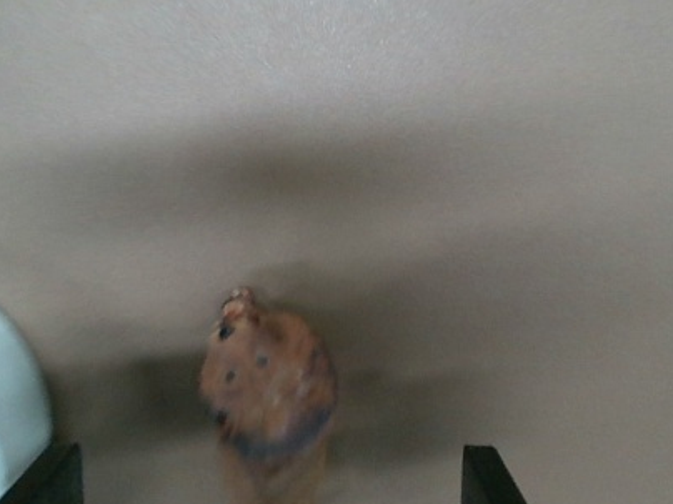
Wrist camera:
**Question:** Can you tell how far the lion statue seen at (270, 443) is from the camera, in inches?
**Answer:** It's roughly 6in from the lens.

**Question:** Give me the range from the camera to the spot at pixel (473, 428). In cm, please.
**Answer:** The camera is 23cm from the spot at pixel (473, 428).

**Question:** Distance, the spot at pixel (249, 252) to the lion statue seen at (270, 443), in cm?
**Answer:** About 8cm apart.

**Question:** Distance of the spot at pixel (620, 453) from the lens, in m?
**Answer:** About 0.24m.

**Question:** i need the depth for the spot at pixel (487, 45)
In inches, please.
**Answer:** Maybe 8in.

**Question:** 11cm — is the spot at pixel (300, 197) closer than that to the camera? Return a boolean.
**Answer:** False

